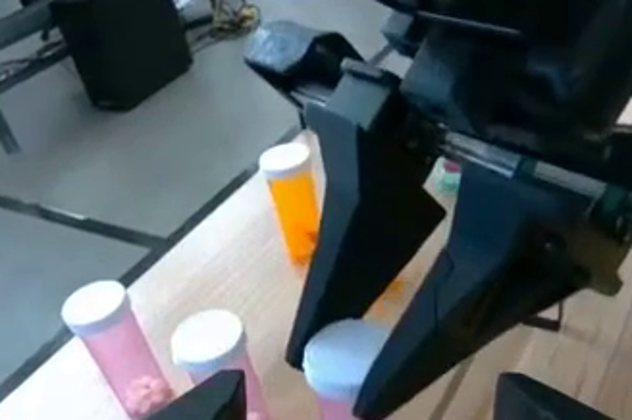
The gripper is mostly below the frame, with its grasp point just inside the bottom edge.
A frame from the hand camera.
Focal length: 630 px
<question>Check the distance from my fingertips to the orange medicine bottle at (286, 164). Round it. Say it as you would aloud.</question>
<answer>twenty-two centimetres</answer>
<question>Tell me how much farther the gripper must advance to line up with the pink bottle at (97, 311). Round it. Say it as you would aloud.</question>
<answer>thirteen centimetres</answer>
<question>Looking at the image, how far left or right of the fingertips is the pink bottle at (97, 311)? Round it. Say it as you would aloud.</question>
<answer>ten centimetres left</answer>
